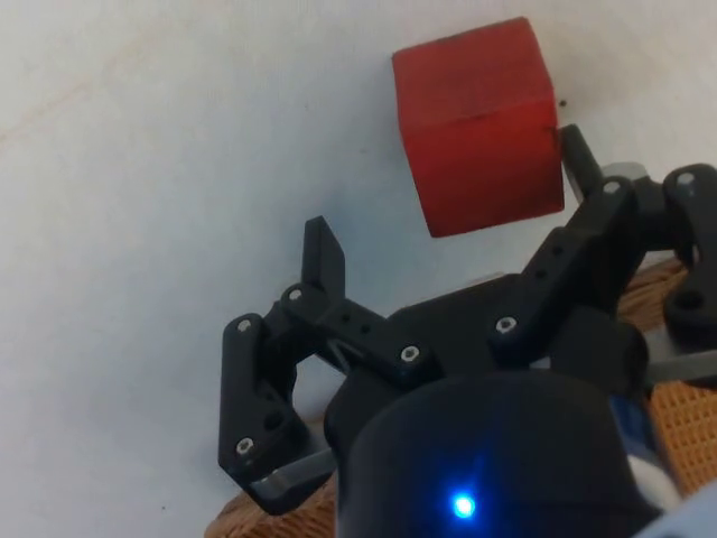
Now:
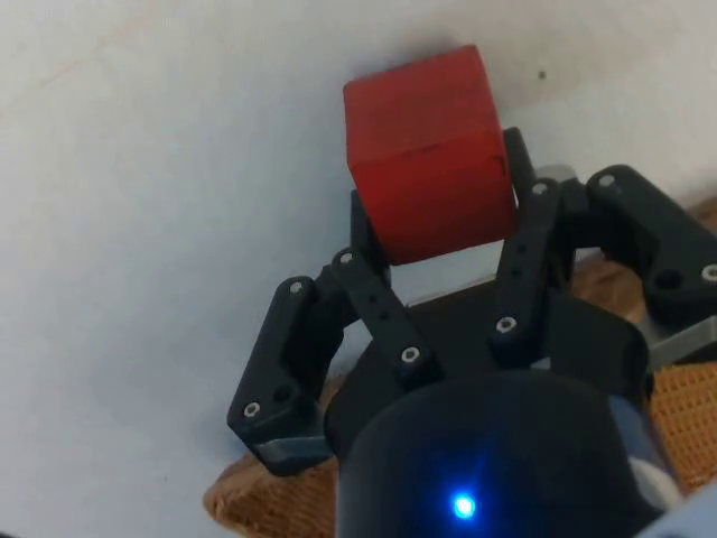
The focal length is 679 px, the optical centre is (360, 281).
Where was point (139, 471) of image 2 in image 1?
[136, 503]
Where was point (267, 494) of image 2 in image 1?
[269, 529]
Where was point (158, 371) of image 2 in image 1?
[154, 404]
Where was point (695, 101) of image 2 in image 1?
out of view
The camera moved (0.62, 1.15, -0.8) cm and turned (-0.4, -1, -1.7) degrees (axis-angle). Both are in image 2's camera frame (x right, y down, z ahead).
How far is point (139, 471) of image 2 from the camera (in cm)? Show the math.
Same point in image 1: (136, 503)
Lens distortion: small
Without the rotation = (136, 503) rotated by (0.4, 1, 1.7) degrees = (143, 490)
Parallax in y = 490 - 471 = 19 px
Pixels from centre = 490 - 281 = 209 px
Depth = (focal length · move down - pixels from centre · move ahead) / parallax = (679 · 1.15 - 209 · (-0.8)) / 19 = (780.85 - (-167.2)) / 19 = 948.05 / 19 = 49.9 cm
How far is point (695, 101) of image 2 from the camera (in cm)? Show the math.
Same point in image 1: out of view, so can't triangulate
Depth ≈ 27.7 cm
